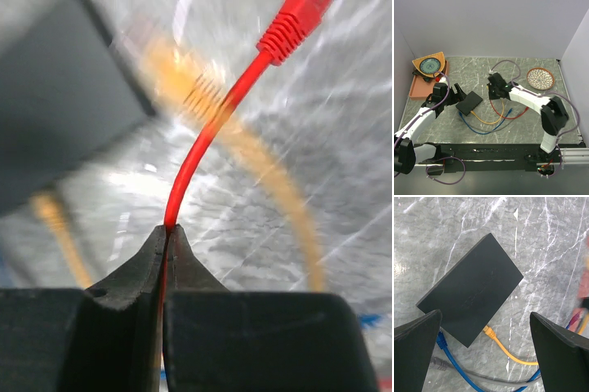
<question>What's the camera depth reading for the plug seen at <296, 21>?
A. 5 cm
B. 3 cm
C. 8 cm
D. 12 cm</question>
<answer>D</answer>
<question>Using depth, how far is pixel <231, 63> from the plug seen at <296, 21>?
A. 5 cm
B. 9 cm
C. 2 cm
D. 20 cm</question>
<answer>B</answer>
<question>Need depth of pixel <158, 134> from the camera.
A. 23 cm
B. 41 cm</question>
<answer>A</answer>
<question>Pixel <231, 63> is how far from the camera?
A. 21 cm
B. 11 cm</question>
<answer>A</answer>
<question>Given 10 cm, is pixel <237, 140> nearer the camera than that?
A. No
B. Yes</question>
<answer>A</answer>
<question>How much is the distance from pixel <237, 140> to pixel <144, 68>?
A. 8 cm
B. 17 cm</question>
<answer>A</answer>
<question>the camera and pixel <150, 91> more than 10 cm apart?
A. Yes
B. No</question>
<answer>A</answer>
